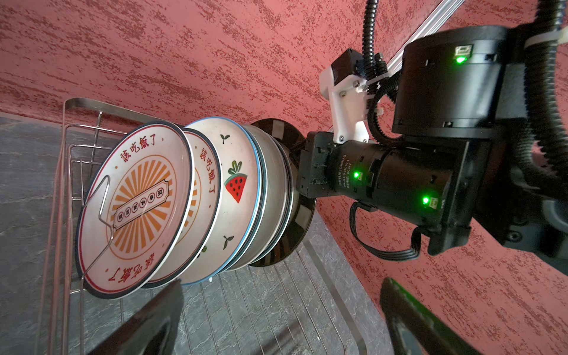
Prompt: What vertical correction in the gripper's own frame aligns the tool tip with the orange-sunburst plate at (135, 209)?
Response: It's 4.6 cm down in the gripper's frame.

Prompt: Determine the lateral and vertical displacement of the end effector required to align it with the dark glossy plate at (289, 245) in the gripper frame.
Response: Move 1.1 cm to the right and 12.0 cm down.

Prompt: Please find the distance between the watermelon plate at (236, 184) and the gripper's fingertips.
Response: That's about 16.8 cm.

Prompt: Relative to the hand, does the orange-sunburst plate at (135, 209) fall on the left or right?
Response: The orange-sunburst plate at (135, 209)? left.

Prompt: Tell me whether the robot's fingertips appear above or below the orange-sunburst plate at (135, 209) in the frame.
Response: In the frame, the robot's fingertips are below the orange-sunburst plate at (135, 209).

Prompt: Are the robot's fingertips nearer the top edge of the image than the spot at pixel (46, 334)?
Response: Yes.

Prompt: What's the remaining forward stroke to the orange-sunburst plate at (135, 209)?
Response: The orange-sunburst plate at (135, 209): 12.3 cm.

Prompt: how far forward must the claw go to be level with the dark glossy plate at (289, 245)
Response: That'd be 14.6 cm.

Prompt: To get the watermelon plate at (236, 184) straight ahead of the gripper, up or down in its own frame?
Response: To aim directly at the watermelon plate at (236, 184), the end effector must shift, in its own frame, down.

